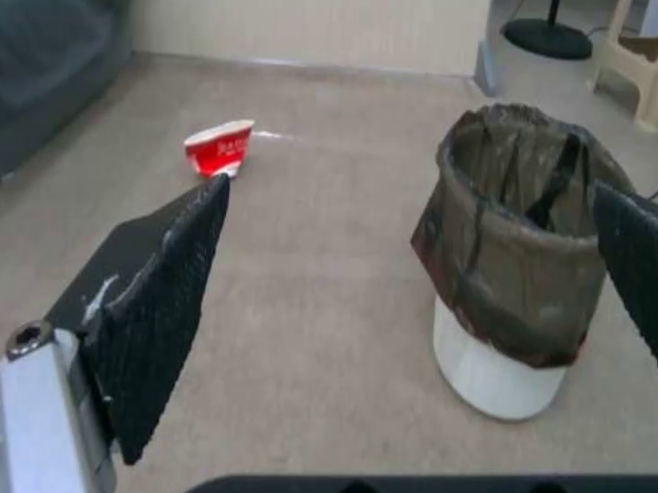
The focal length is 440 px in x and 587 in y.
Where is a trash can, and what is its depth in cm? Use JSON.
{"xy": [515, 257], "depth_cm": 46.5}
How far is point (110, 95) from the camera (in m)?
1.16
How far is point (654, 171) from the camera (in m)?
1.15
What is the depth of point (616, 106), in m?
1.48
